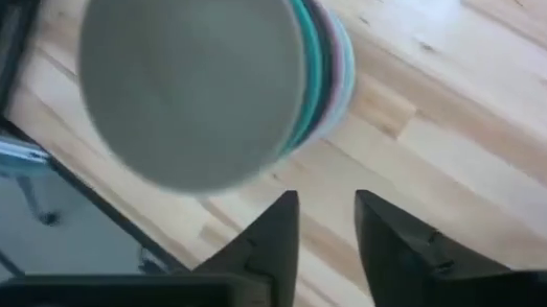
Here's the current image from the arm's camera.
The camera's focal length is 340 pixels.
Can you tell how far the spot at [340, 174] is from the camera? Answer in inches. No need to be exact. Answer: 16 in
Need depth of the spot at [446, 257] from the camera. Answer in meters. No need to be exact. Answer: 0.06 m
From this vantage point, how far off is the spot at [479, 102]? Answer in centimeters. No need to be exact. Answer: 34 cm
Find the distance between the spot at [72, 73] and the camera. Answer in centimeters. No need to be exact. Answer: 53 cm
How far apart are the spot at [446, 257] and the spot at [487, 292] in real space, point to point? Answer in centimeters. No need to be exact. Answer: 2 cm
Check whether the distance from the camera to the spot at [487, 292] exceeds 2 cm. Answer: yes
